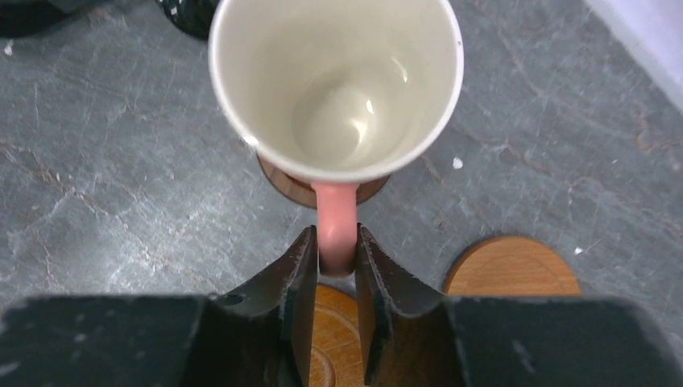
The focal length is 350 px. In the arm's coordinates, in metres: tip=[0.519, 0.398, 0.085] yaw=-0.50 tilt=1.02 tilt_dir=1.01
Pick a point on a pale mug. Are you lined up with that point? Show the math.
Pale mug: pixel (337, 72)
Where the gripper would land if it went straight down: (336, 233)
Error right in the image ≈ -0.001 m
Error up in the image ≈ 0.066 m
Image right, in the arm's axes = (cos(yaw), sin(yaw)) = (cos(-0.50), sin(-0.50)) = (0.878, -0.479)
Image up, in the arm's axes = (-sin(yaw), cos(yaw)) = (0.479, 0.878)
Move = error right * image right + error up * image up = -0.001 * (0.878, -0.479) + 0.066 * (0.479, 0.878) = (0.031, 0.058) m
Goal = tip + move = (0.519, 0.398) + (0.031, 0.058) = (0.550, 0.456) m
Length of the move = sqrt(0.031^2 + 0.058^2) = 0.066 m
Lined up (within 0.02 m)? 0.066 >= 0.02, so no
